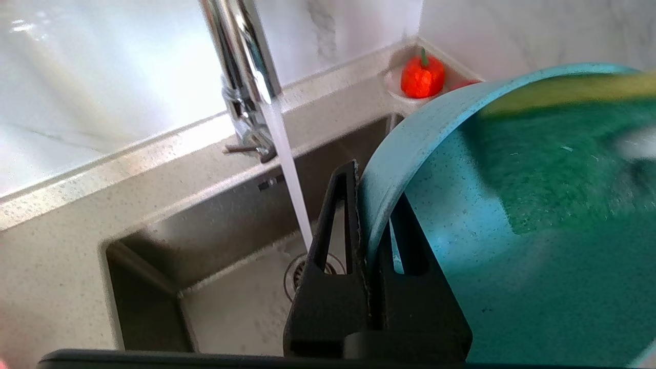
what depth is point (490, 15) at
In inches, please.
16.5 inches
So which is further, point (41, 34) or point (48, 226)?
Point (48, 226)
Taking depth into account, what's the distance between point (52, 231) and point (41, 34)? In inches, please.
9.5 inches
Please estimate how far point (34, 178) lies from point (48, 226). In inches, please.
2.5 inches
